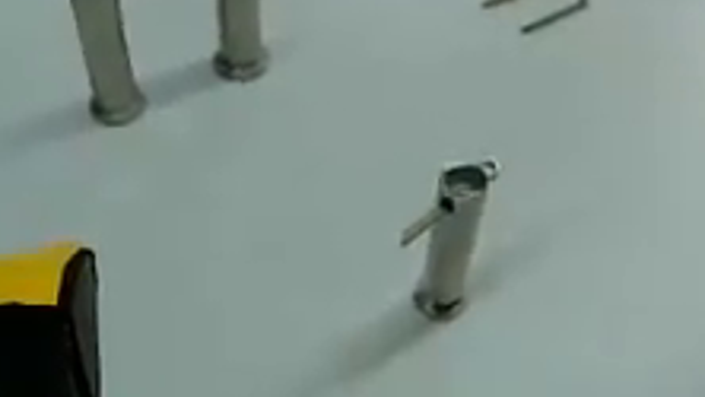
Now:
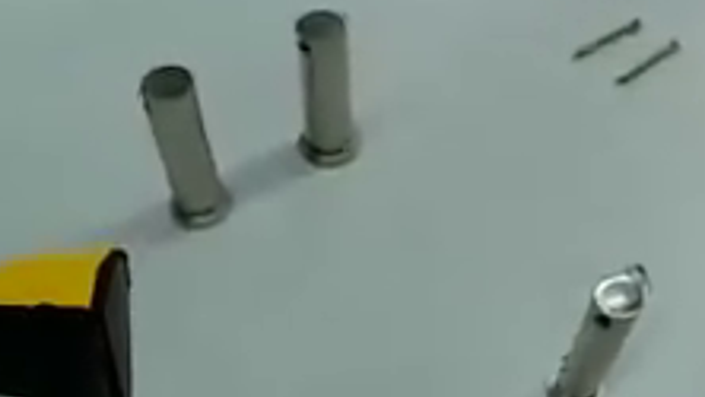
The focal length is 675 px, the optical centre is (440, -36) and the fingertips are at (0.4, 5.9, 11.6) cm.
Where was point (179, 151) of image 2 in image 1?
[100, 53]
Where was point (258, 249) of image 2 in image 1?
[167, 150]
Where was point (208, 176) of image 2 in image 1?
[124, 78]
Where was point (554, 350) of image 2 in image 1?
[426, 259]
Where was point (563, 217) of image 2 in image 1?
[447, 138]
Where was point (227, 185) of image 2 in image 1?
[142, 89]
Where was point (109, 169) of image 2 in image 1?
[39, 74]
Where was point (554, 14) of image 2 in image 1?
out of view
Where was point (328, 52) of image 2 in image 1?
out of view
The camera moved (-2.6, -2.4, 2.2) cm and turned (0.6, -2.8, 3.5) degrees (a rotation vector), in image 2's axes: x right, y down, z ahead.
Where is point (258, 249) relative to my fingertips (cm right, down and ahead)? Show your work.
Same point in image 1: (167, 150)
Lens distortion: too large to triangulate
Depth by eye ≈ 22.8 cm
Right of the camera ≈ -6.7 cm
Down from the camera ≈ 10.6 cm
Offset = (right, down, depth) − fingertips = (-6.7, 10.6, 22.8) − (0.4, 5.9, 11.6) = (-7.1, 4.7, 11.2) cm
Would the fingertips close on that exact spot? no
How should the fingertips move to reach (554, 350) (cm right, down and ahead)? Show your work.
Same point in image 1: (426, 259)
Lens distortion: too large to triangulate
Depth by eye ≈ 19.7 cm
Right of the camera ≈ 3.8 cm
Down from the camera ≈ 12.9 cm
Offset = (right, down, depth) − fingertips = (3.8, 12.9, 19.7) − (0.4, 5.9, 11.6) = (3.4, 7.0, 8.1) cm
Would the fingertips close on that exact spot? no
